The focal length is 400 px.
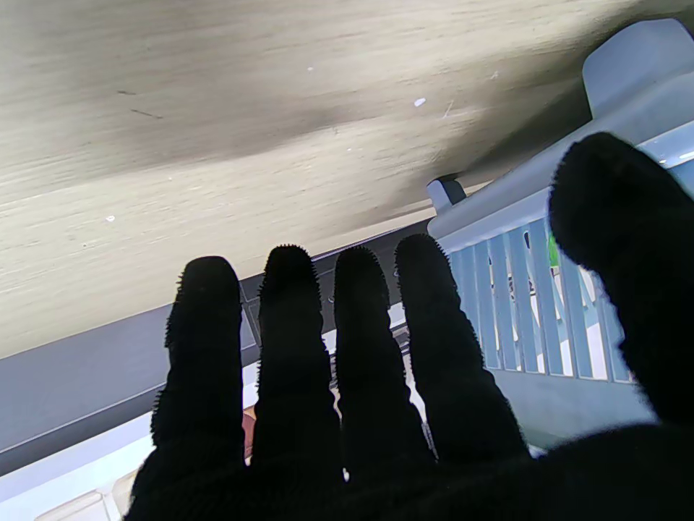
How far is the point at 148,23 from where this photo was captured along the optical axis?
0.094 metres

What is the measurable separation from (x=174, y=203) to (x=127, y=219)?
25mm

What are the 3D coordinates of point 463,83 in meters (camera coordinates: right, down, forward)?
(0.056, -0.084, 0.185)

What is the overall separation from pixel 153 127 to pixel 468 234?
8.82 inches

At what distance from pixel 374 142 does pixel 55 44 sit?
0.496 feet

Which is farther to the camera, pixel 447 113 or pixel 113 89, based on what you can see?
pixel 447 113

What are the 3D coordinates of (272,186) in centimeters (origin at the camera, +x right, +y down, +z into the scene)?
(-4.2, -4.3, 22.8)

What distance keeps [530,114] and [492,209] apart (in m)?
0.069

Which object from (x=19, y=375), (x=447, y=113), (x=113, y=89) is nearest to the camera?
(x=113, y=89)

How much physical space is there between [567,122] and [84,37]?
0.347 metres

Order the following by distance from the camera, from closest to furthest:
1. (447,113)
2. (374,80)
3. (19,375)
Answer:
(374,80) < (447,113) < (19,375)

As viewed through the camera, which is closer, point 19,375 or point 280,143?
point 280,143

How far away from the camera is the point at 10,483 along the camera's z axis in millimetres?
485

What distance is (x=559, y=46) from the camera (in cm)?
18.1

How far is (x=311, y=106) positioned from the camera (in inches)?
6.15

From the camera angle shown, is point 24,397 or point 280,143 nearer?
point 280,143

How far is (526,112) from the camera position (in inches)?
10.24

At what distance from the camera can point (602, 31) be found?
18.1cm

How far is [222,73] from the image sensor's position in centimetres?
12.0

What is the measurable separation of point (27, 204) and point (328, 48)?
5.03 inches

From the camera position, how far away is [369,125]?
0.193 metres

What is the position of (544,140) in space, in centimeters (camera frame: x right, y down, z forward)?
(18.5, -11.2, 36.1)

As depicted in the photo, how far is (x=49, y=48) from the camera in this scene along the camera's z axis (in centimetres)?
9.1
